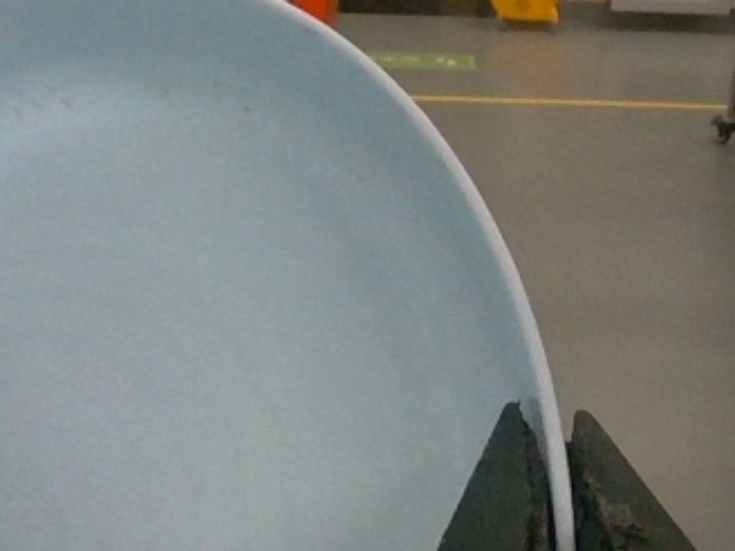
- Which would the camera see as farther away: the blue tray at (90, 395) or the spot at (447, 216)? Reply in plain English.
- Between the blue tray at (90, 395) and the spot at (447, 216), the more distant from the lens is the blue tray at (90, 395).
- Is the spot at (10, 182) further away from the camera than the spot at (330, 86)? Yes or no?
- yes
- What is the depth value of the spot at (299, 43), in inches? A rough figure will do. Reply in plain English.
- In this image, the depth of the spot at (299, 43) is roughly 5 inches.
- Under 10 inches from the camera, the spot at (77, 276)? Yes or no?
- yes
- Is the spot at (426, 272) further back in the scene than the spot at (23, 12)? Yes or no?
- no
